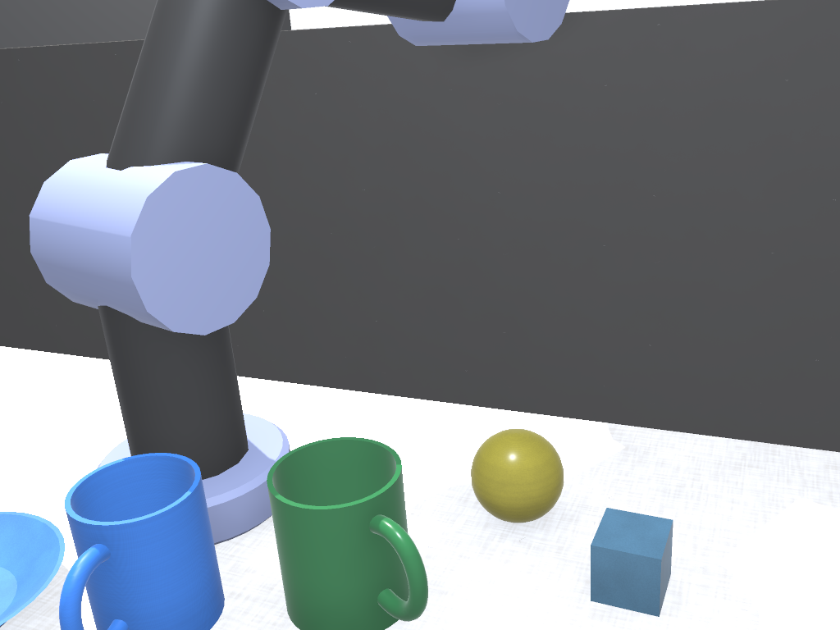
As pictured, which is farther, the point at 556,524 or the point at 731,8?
the point at 731,8

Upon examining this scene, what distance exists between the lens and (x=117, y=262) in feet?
1.538

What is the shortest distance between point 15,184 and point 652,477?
814 millimetres

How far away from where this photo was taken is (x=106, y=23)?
2212 millimetres

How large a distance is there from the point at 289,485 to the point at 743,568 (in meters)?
0.268

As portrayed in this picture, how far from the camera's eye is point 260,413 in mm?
716

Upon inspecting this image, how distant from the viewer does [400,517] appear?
455 mm

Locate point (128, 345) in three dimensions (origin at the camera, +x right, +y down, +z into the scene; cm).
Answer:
(-18.1, 1.9, 51.9)

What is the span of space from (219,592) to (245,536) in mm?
73

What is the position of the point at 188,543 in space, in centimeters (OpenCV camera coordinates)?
(-12.4, 12.2, 44.7)

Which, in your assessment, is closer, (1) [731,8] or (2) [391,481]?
(2) [391,481]

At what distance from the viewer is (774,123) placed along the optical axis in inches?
25.82

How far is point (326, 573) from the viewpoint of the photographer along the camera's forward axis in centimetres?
43.9

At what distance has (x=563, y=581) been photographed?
1.599 ft

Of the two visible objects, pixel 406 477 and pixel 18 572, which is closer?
pixel 18 572

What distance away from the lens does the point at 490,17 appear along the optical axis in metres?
0.604

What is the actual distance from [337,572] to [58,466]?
12.77 inches
